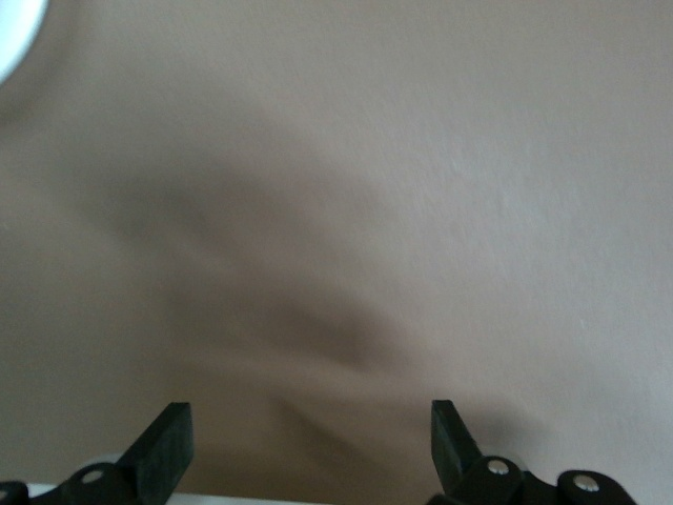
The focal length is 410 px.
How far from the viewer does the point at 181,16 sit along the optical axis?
6.49 inches

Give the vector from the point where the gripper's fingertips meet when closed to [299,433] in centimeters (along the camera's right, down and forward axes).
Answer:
(-1.0, 2.6, 3.9)

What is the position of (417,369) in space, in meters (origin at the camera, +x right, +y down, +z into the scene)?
(0.038, 0.054, 0.196)

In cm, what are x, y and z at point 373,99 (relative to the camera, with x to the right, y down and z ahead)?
(1.4, -6.6, 17.1)

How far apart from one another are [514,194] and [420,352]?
0.084m

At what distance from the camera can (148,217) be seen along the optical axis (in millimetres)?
182

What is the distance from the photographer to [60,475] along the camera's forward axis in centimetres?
21.0

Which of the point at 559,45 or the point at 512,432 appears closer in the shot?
the point at 559,45

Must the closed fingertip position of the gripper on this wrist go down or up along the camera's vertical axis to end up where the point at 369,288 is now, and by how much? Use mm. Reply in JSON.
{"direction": "up", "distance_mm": 48}

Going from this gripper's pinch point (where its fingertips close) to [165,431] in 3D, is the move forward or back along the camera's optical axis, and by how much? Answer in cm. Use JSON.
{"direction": "back", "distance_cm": 3.6}

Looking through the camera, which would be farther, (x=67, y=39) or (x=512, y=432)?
(x=512, y=432)

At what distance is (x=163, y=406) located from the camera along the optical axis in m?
0.201

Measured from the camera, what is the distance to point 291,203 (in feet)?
0.591

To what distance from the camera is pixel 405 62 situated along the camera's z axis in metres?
0.168

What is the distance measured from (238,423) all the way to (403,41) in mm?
191

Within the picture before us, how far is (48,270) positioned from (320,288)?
4.97 inches

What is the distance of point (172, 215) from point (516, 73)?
0.160m

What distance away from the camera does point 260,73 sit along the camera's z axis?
169mm

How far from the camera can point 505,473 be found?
101mm

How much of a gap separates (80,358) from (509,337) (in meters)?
0.207

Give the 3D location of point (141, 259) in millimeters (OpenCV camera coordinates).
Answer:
(-91, 1, 186)

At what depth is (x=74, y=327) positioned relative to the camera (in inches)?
7.60

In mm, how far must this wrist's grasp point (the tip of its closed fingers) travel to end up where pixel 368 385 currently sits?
41

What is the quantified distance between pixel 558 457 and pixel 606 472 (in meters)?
0.026

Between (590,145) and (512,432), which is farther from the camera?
(512,432)
